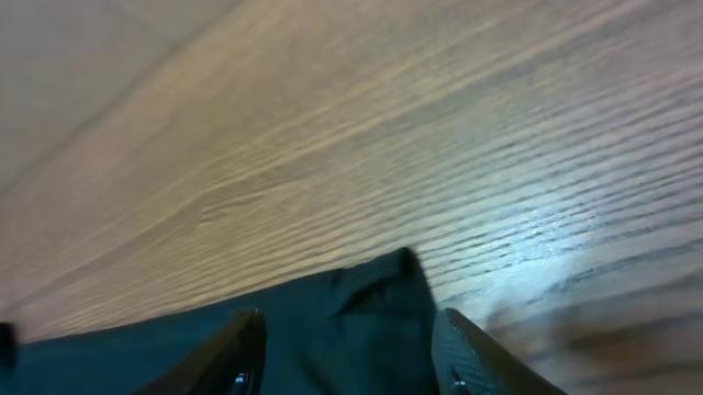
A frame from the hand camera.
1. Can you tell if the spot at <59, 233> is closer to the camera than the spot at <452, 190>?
No.
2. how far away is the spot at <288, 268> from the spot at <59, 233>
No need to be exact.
Roughly 288 mm.
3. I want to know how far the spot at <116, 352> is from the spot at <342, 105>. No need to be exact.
Roughly 231 mm.
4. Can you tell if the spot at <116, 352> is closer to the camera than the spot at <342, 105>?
No.
